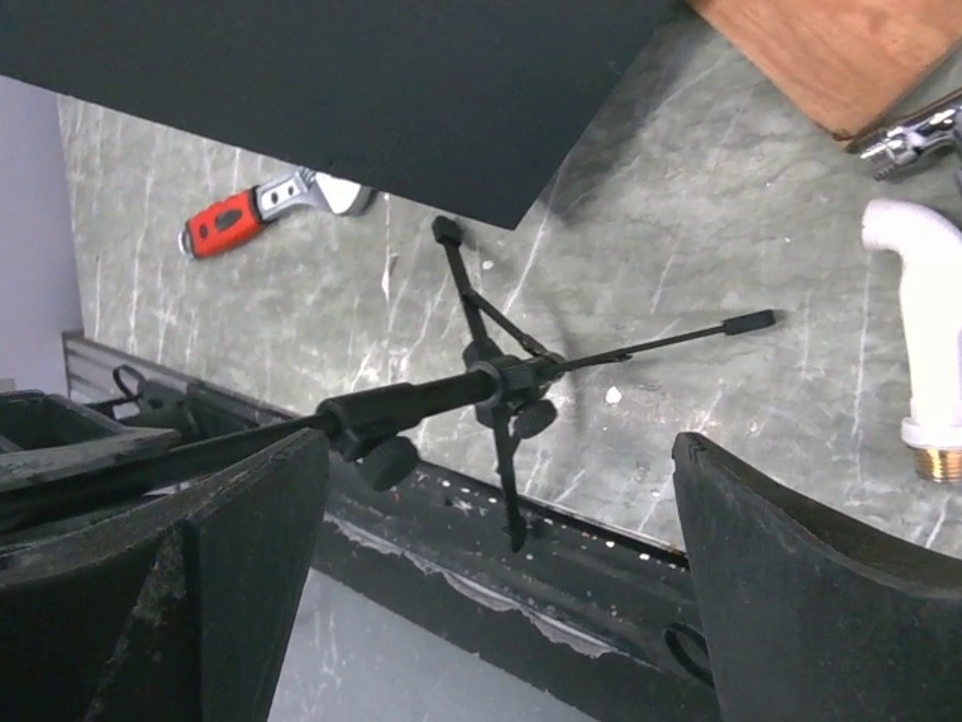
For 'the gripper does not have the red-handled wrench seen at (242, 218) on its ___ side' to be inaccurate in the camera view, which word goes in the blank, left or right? left
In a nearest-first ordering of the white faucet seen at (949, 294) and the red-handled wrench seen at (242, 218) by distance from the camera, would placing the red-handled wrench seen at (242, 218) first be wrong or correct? wrong
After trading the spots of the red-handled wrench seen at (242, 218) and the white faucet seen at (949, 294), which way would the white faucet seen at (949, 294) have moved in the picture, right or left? left
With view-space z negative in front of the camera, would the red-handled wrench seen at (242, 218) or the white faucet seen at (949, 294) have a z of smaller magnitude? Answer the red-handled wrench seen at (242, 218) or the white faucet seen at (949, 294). the white faucet
